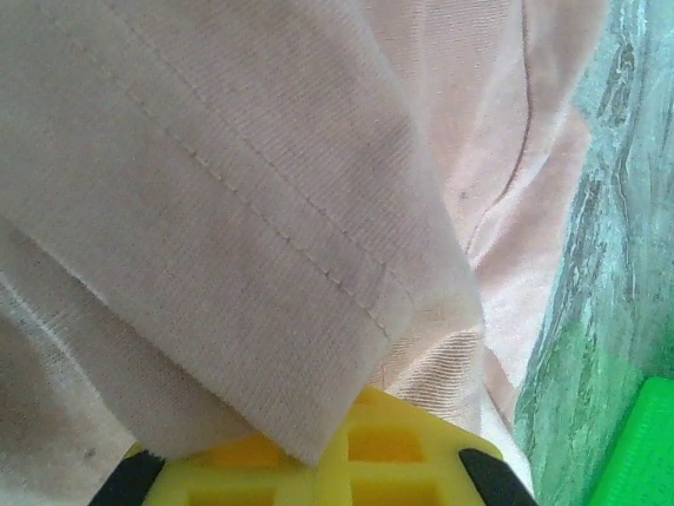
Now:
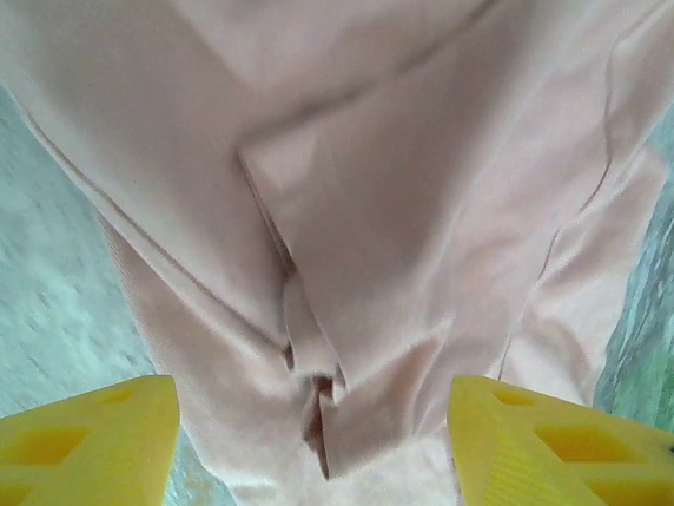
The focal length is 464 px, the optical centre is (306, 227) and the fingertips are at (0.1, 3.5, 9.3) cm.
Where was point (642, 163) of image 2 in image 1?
[567, 122]
